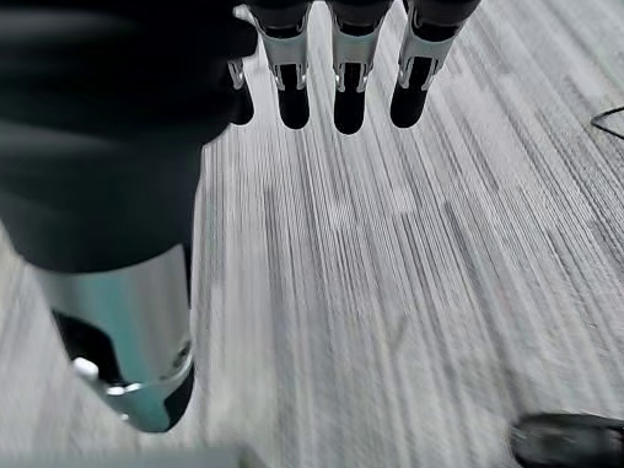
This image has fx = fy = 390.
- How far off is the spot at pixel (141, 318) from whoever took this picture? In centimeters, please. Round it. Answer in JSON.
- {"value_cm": 7}
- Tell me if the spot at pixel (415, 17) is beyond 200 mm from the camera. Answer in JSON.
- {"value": false}
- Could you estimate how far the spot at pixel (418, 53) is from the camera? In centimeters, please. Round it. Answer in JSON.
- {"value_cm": 12}
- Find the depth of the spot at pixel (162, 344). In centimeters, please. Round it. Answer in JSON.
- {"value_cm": 7}
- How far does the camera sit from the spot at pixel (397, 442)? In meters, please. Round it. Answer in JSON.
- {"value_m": 0.46}
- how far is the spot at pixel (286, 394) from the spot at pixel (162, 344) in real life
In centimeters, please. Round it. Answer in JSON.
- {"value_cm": 48}
